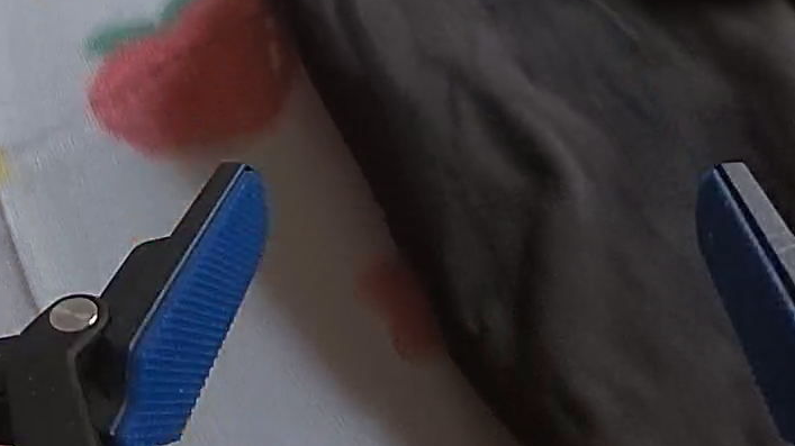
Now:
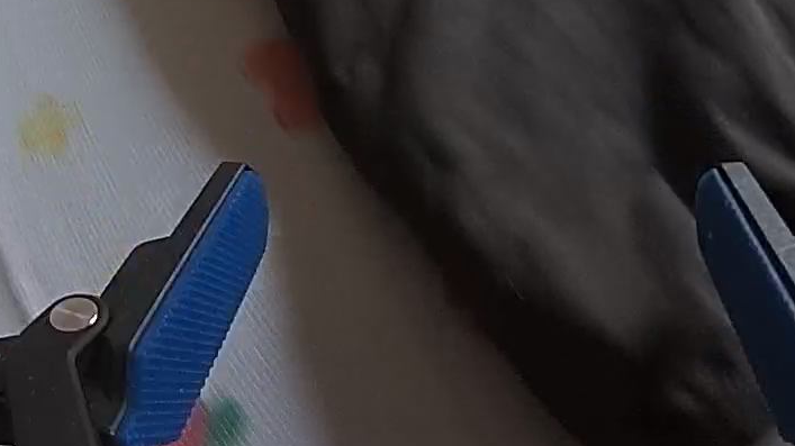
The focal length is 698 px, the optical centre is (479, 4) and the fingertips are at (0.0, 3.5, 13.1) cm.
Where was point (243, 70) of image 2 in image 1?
[357, 295]
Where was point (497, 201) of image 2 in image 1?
[627, 445]
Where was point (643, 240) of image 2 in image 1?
out of view
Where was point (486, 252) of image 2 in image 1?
out of view
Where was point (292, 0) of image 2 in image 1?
[410, 233]
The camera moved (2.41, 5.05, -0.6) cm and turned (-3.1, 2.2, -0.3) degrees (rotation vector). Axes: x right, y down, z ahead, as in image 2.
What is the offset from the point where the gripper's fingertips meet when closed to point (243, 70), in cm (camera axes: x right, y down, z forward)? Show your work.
In image 1: (357, 295)
Lens distortion: too large to triangulate
Depth by eye ≈ 17.8 cm
Right of the camera ≈ -6.3 cm
Down from the camera ≈ 1.7 cm
Offset = (right, down, depth) - fingertips = (-6.3, 1.7, 17.8) - (0.0, 3.5, 13.1) = (-6.3, -1.8, 4.7) cm
Between the fingers? no
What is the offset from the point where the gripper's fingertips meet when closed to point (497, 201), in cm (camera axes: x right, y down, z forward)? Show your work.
In image 1: (627, 445)
Lens distortion: too large to triangulate
Depth by eye ≈ 15.3 cm
Right of the camera = (x - centre x) · depth / focal length = (497 - 479) · 15.3 / 698 = 0.4 cm
Down from the camera = (y - centre y) · depth / focal length = (201 - 4) · 15.3 / 698 = 4.3 cm
Offset = (right, down, depth) - fingertips = (0.4, 4.3, 15.3) - (0.0, 3.5, 13.1) = (0.4, 0.8, 2.2) cm
Between the fingers? no
